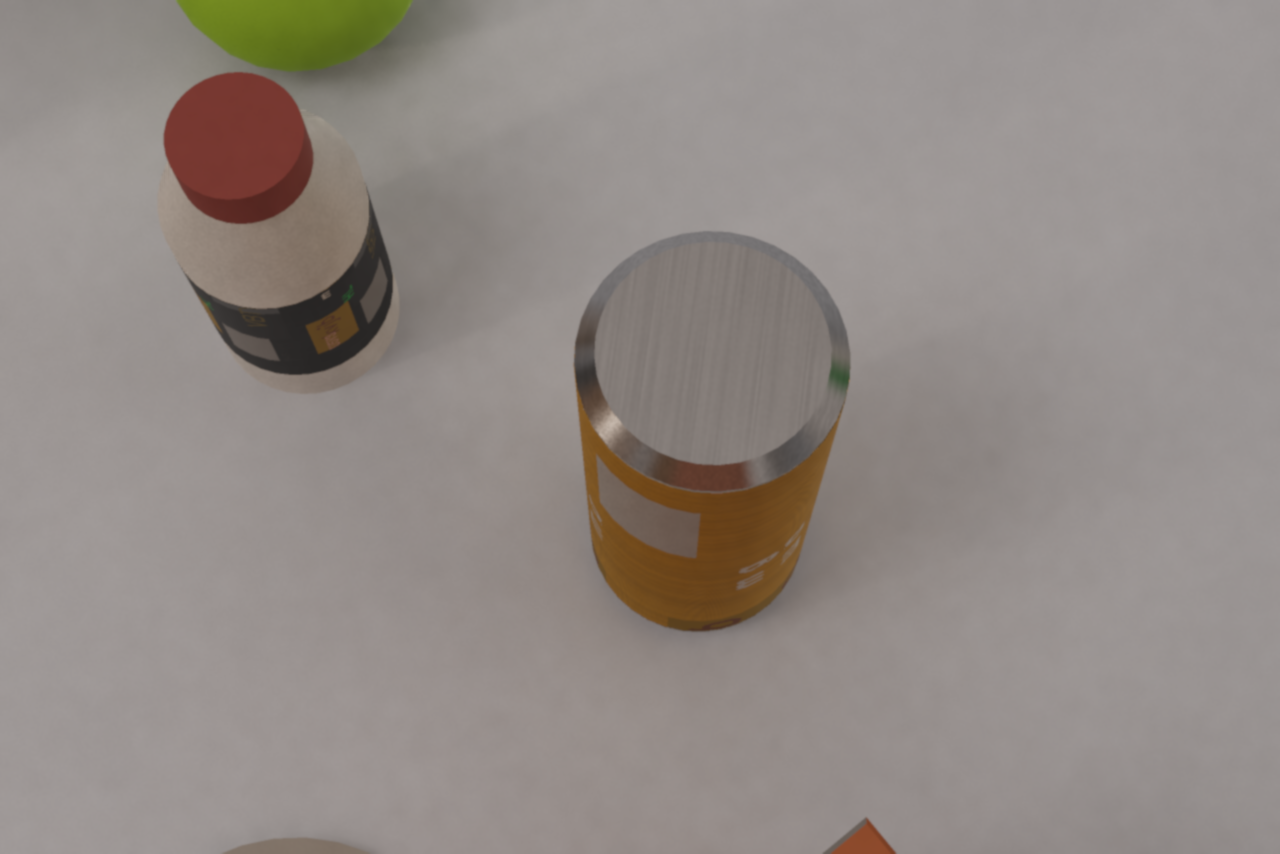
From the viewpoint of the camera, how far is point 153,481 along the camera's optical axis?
0.516 meters

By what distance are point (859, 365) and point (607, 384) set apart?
157 millimetres

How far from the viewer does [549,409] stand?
1.711ft

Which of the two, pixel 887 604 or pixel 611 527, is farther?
pixel 887 604

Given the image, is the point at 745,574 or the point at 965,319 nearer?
the point at 745,574

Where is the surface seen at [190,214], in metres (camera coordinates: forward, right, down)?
(0.446, -0.099, -0.047)

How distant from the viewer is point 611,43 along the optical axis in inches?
21.80

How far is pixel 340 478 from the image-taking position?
0.516 metres

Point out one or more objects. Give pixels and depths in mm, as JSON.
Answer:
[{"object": "can", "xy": [706, 423], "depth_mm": 379}]

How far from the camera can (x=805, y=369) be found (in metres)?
0.383

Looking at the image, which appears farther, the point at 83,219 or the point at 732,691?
the point at 83,219

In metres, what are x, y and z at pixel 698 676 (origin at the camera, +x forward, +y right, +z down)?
(0.500, 0.014, 0.062)

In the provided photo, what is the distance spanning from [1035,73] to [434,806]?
0.252 meters

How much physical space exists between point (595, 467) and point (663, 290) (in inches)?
1.71

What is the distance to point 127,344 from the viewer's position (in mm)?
527

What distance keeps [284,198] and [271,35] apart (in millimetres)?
89

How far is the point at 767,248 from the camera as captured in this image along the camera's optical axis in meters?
0.392

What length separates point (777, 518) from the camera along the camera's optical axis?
1.354 ft
